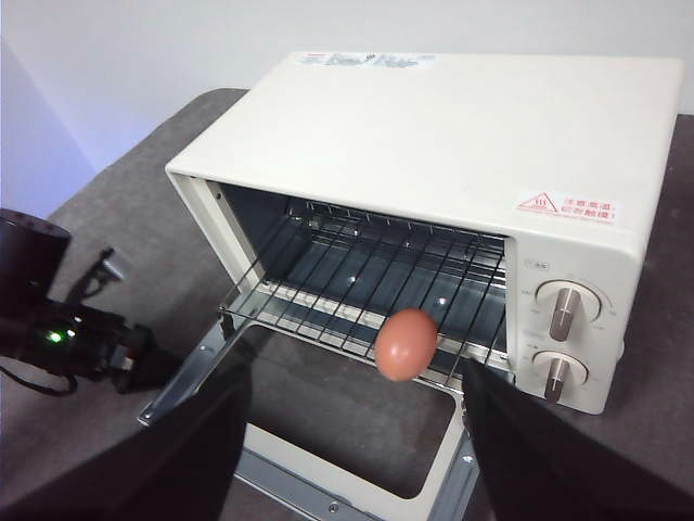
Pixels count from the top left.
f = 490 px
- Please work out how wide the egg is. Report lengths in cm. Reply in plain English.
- Roughly 4.6cm.
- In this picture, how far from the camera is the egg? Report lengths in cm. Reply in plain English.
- Roughly 36.9cm from the viewpoint.
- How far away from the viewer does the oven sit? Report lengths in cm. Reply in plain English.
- Roughly 36.9cm.
